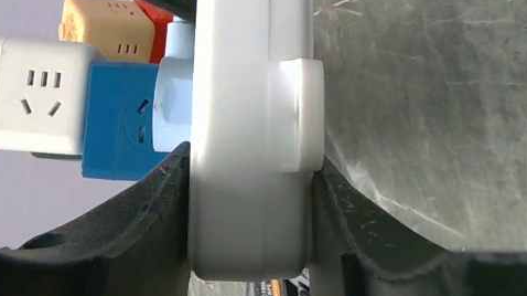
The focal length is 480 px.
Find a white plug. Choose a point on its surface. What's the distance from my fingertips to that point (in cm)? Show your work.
Where the fingertips would meet: at (255, 158), depth ≈ 14.9 cm
White plug: at (28, 82), depth ≈ 23.3 cm
Forward = object depth − fingertip depth = 23.3 − 14.9 = 8.4 cm
Right of the fingertips ≈ -11.6 cm
Down from the fingertips ≈ -2.7 cm
Total distance = √(forward² + right² + down²) = √(8.4² + (-11.6)² + (-2.7)²) = 14.6 cm
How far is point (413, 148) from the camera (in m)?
0.261
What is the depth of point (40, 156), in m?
0.247
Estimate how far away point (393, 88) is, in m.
0.275
